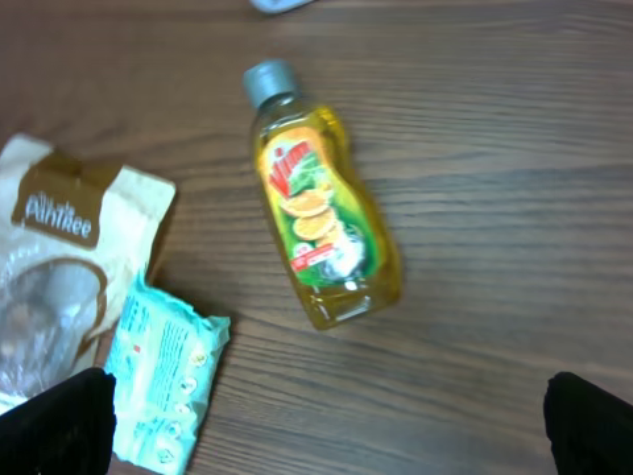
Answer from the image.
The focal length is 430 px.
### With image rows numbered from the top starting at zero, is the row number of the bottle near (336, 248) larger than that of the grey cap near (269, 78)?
Yes.

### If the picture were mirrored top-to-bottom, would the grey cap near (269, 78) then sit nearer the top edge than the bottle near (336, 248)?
No.

